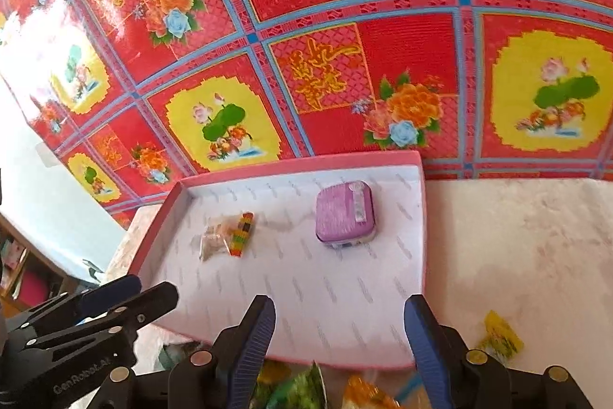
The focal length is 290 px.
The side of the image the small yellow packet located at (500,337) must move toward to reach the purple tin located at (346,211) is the left.
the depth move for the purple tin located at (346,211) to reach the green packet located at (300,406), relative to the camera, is closer
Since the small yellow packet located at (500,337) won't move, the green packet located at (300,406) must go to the right in the image to meet it.
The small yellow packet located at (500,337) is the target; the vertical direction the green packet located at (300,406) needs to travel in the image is up.
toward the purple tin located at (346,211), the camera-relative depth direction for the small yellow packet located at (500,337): farther
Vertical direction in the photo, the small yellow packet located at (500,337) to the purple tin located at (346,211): up.
